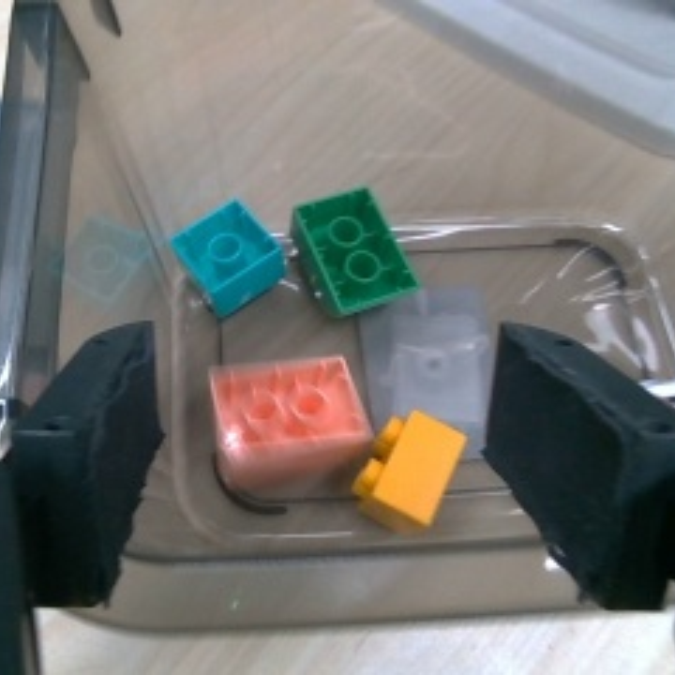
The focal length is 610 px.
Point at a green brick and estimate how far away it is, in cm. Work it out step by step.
Pixel: (352, 251)
Opposite edges: (308, 271), (389, 231)
Size in the image = sqrt((389 - 308)**2 + (271 - 231)**2) = 90 px
Actual size ~ 3.5 cm
Distance = focal length * actual size / size in the image = 610 * 3.5 / 90 = 23.7 cm
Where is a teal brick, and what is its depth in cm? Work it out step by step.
Pixel: (232, 254)
Opposite edges: (205, 217), (257, 294)
Size in the image = sqrt((257 - 205)**2 + (294 - 217)**2) = 93 px
Actual size ~ 3.6 cm
Distance = focal length * actual size / size in the image = 610 * 3.6 / 93 = 23.6 cm
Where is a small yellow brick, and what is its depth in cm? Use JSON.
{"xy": [409, 468], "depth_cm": 18.9}
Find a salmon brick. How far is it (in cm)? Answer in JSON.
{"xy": [291, 414], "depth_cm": 19.5}
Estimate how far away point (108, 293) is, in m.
0.16
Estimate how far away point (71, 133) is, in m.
0.14
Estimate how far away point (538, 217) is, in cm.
26.5
